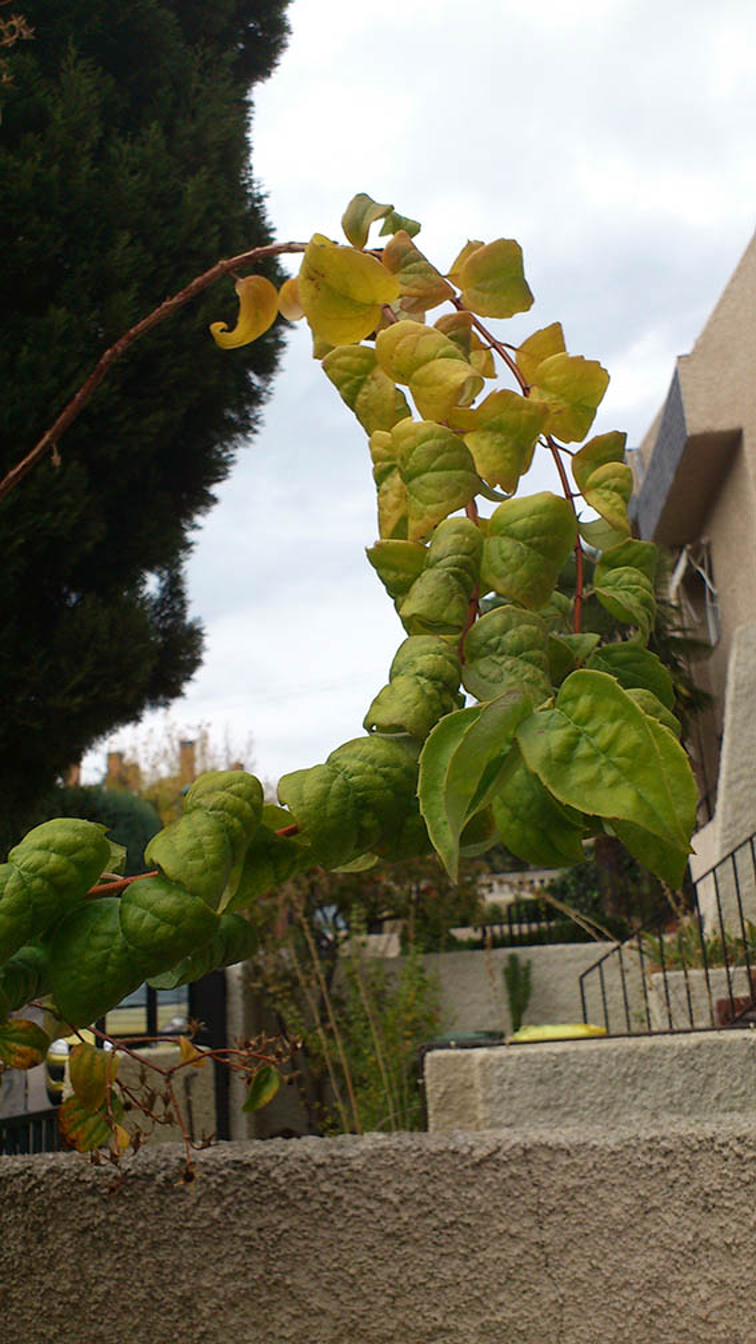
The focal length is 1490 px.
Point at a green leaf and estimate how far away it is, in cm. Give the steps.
Pixel: (464, 770)
Edge pixels: (434, 847), (499, 696)
Apparent size = √((499 - 434)² + (847 - 696)²) = 164 px
True size ≈ 7.2 cm
Depth = focal length × true size / apparent size = 1490 × 7.2 / 164 = 65.4 cm
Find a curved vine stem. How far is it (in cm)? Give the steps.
Pixel: (550, 447)
Edge pixels: (460, 299), (579, 632)
Apparent size = √((579 - 460)² + (632 - 299)²) = 354 px
True size ≈ 17.4 cm
Depth = focal length × true size / apparent size = 1490 × 17.4 / 354 = 73.2 cm
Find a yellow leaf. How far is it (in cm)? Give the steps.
Pixel: (343, 291)
Edge pixels: (315, 234), (364, 336)
Apparent size = √((364 - 315)² + (336 - 234)²) = 113 px
True size ≈ 5.6 cm
Depth = focal length × true size / apparent size = 1490 × 5.6 / 113 = 73.8 cm
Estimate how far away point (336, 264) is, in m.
0.726
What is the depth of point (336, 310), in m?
0.734
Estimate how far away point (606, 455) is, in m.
0.726
